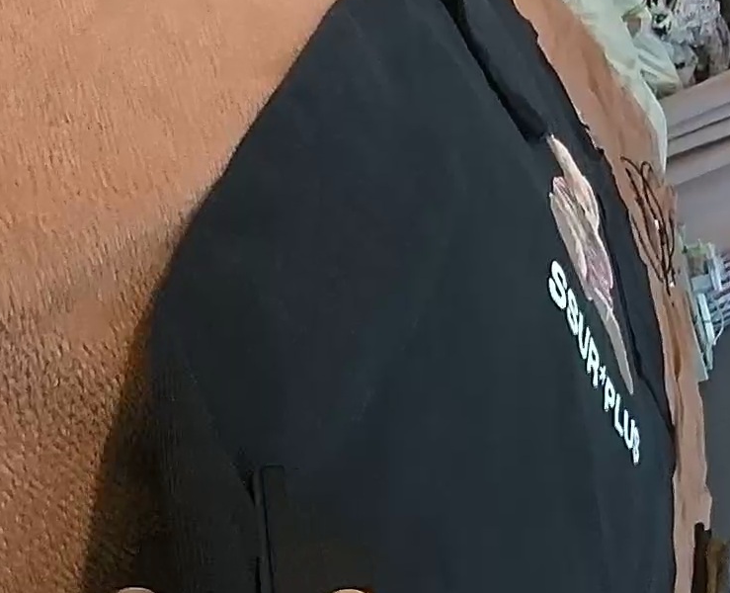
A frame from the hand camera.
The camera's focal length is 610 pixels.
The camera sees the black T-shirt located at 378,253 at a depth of 19.5 centimetres.
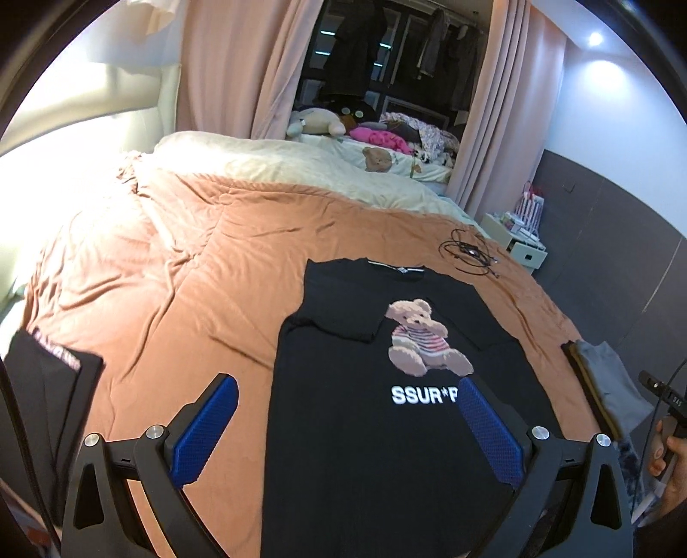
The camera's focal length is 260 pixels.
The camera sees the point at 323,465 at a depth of 28.6 centimetres.
